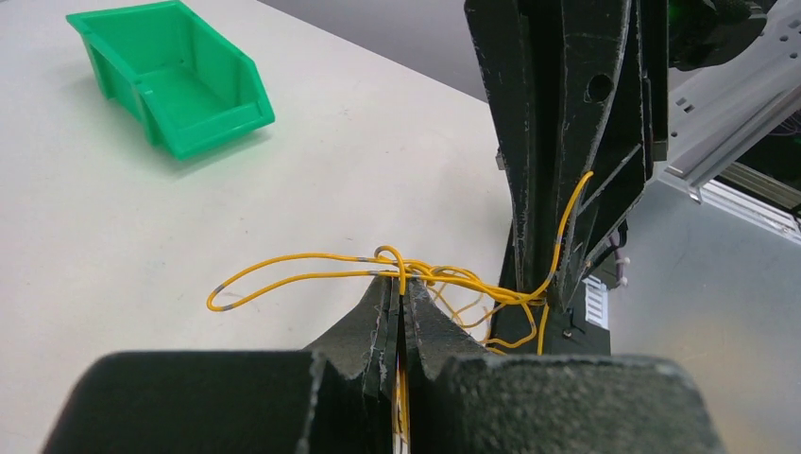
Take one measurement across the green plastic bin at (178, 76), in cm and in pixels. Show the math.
Real size ≈ 15.1 cm
Edge pixels: (109, 98), (228, 41)
Apparent size = √((228 - 109)² + (98 - 41)²) = 132 px
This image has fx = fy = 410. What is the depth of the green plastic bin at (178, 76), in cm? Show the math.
Depth = focal length · real size / apparent size = 410 · 15.1 / 132 = 46.9 cm
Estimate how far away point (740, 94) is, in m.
0.363
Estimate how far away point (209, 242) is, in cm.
38.3
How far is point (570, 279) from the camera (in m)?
0.151
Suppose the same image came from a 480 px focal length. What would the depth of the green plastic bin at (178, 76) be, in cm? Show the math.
Depth = focal length · real size / apparent size = 480 · 15.1 / 132 = 54.9 cm
